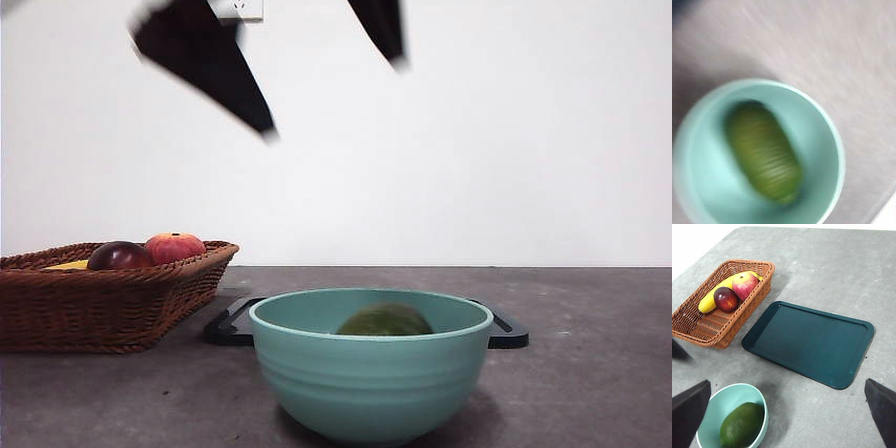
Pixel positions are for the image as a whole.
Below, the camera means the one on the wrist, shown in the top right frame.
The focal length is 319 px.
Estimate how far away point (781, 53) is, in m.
0.294
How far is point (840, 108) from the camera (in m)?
0.304
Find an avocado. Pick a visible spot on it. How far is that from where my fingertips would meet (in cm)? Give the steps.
Where the fingertips would meet: pixel (782, 200), depth ≈ 12.3 cm
Avocado: pixel (763, 153), depth ≈ 23.9 cm
Forward = object depth - fingertip depth = 23.9 - 12.3 = 11.6 cm
Right of the fingertips ≈ -1.4 cm
Down from the fingertips ≈ -0.7 cm
Total distance = √(forward² + right² + down²) = √(11.6² + (-1.4)² + (-0.7)²) = 11.7 cm
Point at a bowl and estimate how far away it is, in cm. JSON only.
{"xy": [827, 158], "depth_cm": 25.6}
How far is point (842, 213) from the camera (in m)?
0.296
